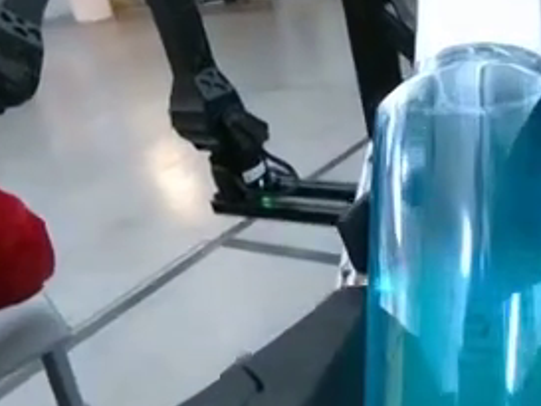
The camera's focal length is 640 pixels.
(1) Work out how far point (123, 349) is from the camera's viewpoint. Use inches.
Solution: approx. 84.4 inches
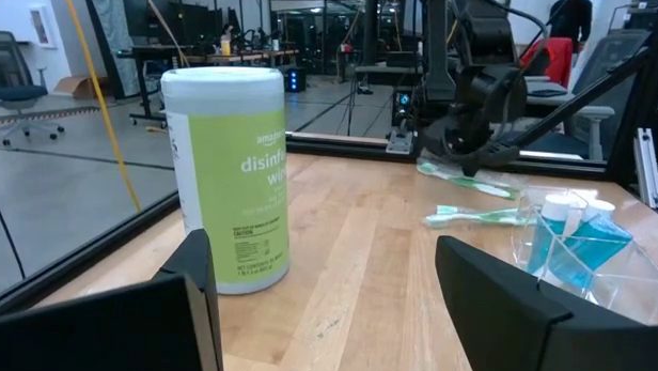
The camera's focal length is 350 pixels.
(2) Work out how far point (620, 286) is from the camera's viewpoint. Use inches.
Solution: approx. 11.5 inches
